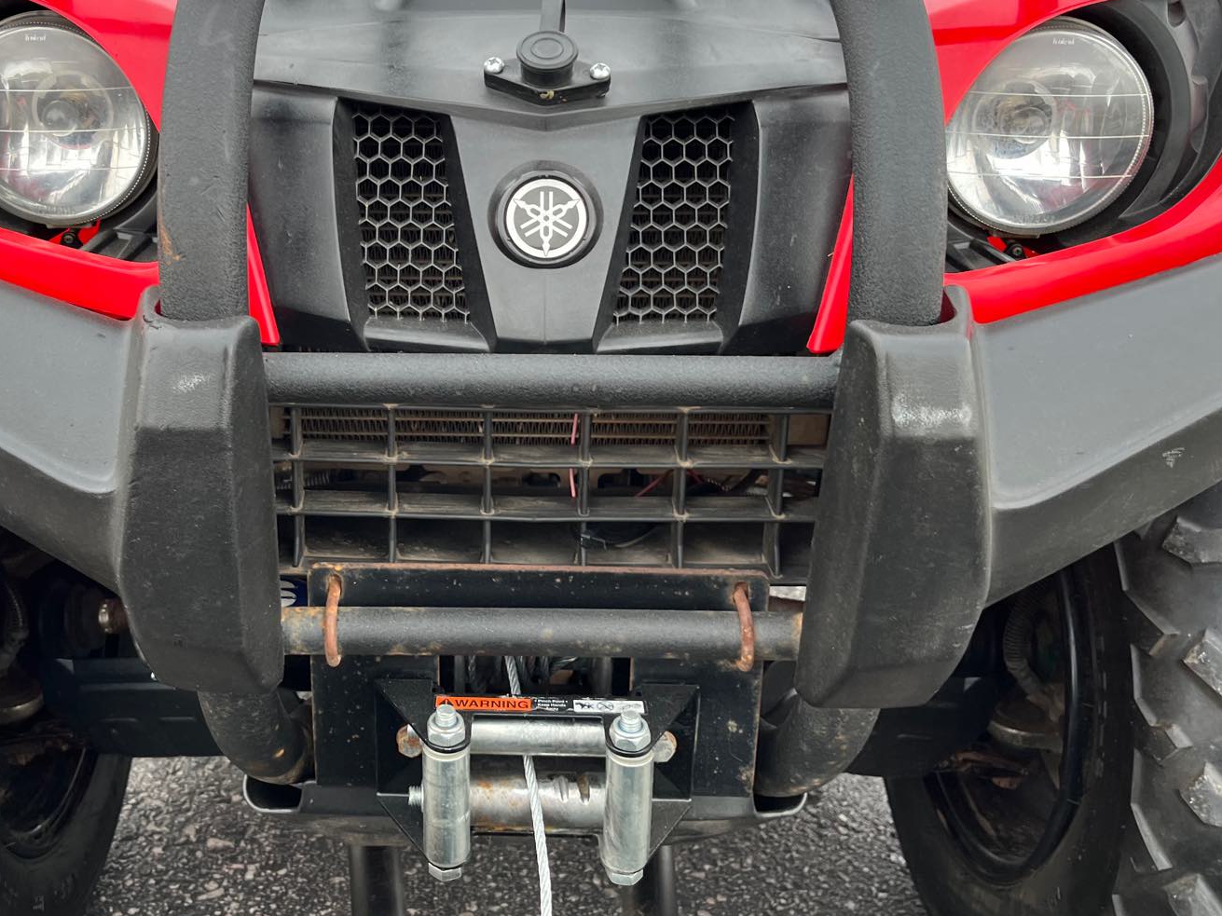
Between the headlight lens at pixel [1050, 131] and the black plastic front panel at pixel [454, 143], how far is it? 38.8 cm
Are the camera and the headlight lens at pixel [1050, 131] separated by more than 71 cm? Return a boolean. true
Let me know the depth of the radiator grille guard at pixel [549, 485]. 117.9 cm
